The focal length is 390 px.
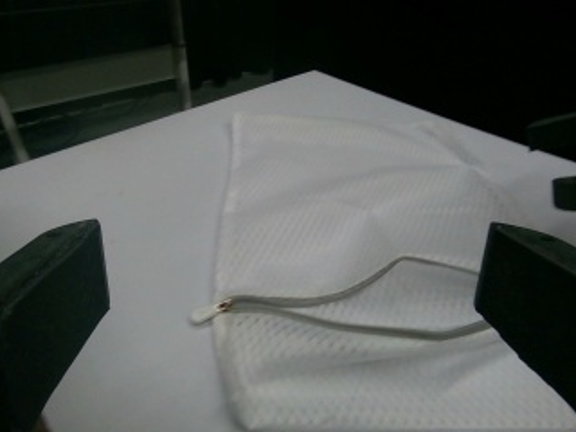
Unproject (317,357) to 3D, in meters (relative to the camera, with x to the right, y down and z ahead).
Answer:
(0.018, 0.090, 0.250)

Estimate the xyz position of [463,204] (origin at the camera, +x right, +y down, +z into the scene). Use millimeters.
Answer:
(171, -11, 397)

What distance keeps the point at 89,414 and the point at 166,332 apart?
0.066 metres

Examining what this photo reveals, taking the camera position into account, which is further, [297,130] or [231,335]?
[297,130]

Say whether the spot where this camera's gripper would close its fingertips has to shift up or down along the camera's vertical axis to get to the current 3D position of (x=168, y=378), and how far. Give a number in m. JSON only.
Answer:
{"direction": "down", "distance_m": 0.094}

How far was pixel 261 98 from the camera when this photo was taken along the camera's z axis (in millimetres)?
574

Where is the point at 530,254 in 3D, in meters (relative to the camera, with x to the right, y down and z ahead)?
(0.048, 0.008, 0.081)

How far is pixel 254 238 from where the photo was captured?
1.091 ft

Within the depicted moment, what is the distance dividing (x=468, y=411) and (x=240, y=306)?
154 mm

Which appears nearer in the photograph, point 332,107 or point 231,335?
point 231,335

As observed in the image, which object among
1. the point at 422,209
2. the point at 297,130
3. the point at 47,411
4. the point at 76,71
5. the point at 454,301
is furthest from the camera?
the point at 76,71

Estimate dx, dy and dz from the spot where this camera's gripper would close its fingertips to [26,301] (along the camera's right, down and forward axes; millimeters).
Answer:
(-42, 6, -54)

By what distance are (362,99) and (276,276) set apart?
37.9cm

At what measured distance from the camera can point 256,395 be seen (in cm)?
23.3

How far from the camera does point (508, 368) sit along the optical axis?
0.863 feet

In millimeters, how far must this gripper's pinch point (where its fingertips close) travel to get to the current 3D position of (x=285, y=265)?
203

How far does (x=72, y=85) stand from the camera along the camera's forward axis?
1446 mm

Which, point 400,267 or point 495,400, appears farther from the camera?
point 400,267

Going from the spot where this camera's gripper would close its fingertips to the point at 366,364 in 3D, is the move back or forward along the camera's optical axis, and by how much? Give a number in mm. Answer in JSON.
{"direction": "forward", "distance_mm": 139}

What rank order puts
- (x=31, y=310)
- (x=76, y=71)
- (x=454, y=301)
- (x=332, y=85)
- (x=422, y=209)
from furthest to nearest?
(x=76, y=71), (x=332, y=85), (x=422, y=209), (x=454, y=301), (x=31, y=310)

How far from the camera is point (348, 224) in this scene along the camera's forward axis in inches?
14.17

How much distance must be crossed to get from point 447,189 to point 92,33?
5.087 ft

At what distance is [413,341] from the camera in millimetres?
270

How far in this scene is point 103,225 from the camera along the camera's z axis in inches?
13.34

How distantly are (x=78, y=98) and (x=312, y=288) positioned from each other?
1558mm

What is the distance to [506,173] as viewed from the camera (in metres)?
0.452

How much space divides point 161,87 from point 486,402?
1.829 meters
